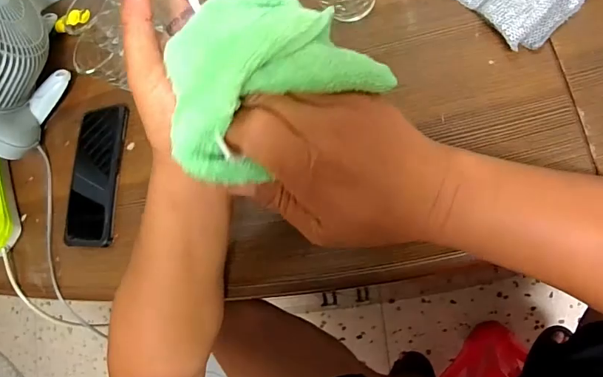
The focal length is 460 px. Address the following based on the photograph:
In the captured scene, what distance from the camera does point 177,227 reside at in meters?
0.31

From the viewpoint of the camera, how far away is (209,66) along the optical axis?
0.22 metres

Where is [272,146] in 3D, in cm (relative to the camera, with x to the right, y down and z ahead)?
(-1.5, -2.1, 23.4)

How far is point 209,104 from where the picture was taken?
21.8 centimetres

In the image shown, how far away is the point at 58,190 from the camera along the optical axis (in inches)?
19.77

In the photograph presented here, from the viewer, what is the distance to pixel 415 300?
1.12 m

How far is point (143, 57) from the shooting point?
254 mm

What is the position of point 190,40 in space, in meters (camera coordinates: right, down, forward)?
(-0.062, -0.078, 0.234)

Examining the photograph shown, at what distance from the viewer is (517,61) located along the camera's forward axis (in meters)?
0.34

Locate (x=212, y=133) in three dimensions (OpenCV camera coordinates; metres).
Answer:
(-0.045, -0.027, 0.226)

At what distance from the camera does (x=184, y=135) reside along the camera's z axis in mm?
222

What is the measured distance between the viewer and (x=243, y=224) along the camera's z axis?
416mm
